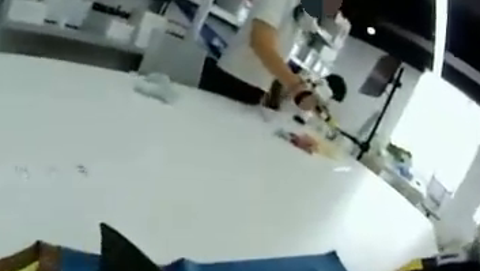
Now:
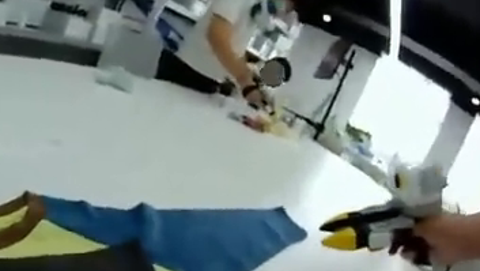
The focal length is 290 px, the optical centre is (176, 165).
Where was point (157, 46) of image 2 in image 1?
[200, 53]
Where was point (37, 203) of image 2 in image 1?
[51, 258]
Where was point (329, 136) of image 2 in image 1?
[372, 156]
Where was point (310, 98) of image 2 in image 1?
[356, 115]
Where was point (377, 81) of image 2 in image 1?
[419, 97]
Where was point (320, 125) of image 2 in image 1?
[365, 145]
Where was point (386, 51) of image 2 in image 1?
[430, 67]
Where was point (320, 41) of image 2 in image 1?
[367, 56]
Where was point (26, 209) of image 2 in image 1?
[37, 265]
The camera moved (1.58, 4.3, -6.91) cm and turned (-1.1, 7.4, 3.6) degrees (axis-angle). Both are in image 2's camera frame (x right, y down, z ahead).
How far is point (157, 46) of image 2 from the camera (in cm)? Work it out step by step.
Match in image 1: (200, 53)
Lens distortion: too large to triangulate
Depth by eye ≈ 209.1 cm
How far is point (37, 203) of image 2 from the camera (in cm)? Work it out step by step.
Match in image 1: (51, 258)
Lens distortion: too large to triangulate
Depth by eye ≈ 28.6 cm
